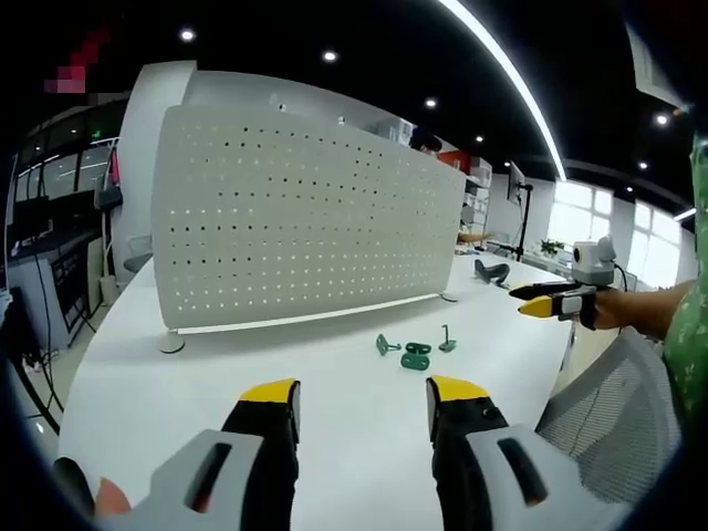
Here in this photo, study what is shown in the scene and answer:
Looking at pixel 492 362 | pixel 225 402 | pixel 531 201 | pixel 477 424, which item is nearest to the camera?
pixel 477 424

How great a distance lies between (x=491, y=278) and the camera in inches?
36.76

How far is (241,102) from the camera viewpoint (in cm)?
194.1

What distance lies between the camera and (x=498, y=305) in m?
0.636

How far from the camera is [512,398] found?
258mm

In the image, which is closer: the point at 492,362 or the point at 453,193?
the point at 492,362

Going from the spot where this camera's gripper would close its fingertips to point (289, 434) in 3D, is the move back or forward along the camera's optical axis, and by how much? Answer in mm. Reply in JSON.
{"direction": "back", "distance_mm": 59}

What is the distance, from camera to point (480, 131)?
3.429 metres

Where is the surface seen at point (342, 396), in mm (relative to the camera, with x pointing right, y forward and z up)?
(-22, 265, -159)

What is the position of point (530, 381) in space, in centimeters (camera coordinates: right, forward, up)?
(29.6, 29.2, -19.1)

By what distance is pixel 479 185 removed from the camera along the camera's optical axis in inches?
160.02

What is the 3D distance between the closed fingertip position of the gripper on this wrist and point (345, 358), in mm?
238

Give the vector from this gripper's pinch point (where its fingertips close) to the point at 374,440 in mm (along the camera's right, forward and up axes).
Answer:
(18, 78, -131)

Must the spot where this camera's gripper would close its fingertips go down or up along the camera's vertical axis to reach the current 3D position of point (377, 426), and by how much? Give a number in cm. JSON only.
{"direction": "down", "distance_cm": 12.6}

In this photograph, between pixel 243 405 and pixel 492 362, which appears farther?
pixel 492 362

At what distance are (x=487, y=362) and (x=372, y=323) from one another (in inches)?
9.47

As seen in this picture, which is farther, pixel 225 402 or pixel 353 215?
pixel 353 215

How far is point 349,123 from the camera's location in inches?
110.23

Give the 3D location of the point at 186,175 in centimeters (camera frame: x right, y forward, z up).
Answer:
(-25.3, 25.0, 13.9)

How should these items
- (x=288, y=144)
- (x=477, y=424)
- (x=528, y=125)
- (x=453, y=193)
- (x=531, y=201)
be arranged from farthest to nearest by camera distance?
(x=531, y=201), (x=528, y=125), (x=453, y=193), (x=288, y=144), (x=477, y=424)

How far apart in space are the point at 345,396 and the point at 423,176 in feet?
1.552

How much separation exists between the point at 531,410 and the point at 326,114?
335.3 centimetres

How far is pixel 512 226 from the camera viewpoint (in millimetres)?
4401

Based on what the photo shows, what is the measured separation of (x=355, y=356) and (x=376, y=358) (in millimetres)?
34

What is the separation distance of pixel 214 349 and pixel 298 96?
3115mm

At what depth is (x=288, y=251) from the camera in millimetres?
383

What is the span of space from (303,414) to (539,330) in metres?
0.603
